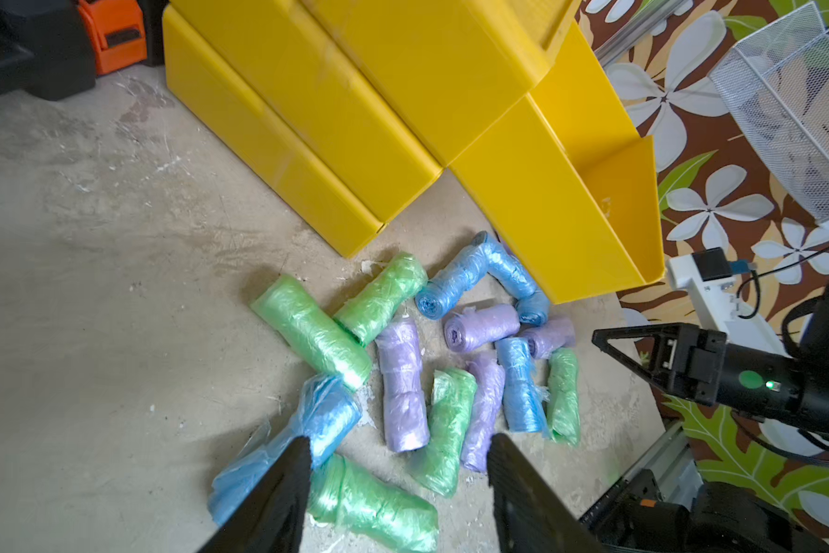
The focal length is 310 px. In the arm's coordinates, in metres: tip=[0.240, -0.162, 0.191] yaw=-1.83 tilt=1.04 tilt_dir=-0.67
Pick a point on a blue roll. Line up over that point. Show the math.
Blue roll: pixel (318, 417)
Where the gripper would land: (270, 443)
Error right in the picture ~ 0.025 m
Error up in the picture ~ 0.016 m
Picture right, in the arm's axes = (cos(yaw), sin(yaw)) = (cos(-1.83), sin(-1.83)) = (-0.256, -0.967)
Picture up, in the arm's axes = (-sin(yaw), cos(yaw)) = (0.967, -0.256)
Move = error right * picture right + error up * picture up = 0.025 * (-0.256, -0.967) + 0.016 * (0.967, -0.256) = (0.009, -0.028) m
Goal = tip + move = (0.240, -0.162) + (0.009, -0.028) = (0.249, -0.190) m
Distance to move = sqrt(0.009**2 + (-0.028)**2) = 0.029 m
Lined up before moving (within 0.02 m)? 0.029 >= 0.02, so no
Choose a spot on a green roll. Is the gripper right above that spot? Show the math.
Green roll: pixel (371, 508)
Where the gripper would land: (270, 443)
Error right in the picture ~ 0.072 m
Error up in the picture ~ -0.040 m
Picture right, in the arm's axes = (cos(yaw), sin(yaw)) = (cos(-1.83), sin(-1.83)) = (-0.256, -0.967)
Picture up, in the arm's axes = (-sin(yaw), cos(yaw)) = (0.967, -0.256)
Move = error right * picture right + error up * picture up = 0.072 * (-0.256, -0.967) + (-0.040) * (0.967, -0.256) = (-0.057, -0.059) m
Goal = tip + move = (0.240, -0.162) + (-0.057, -0.059) = (0.183, -0.221) m
Distance to move = sqrt((-0.057)**2 + (-0.059)**2) = 0.082 m
Lined up (within 0.02 m)? 0.082 >= 0.02, so no
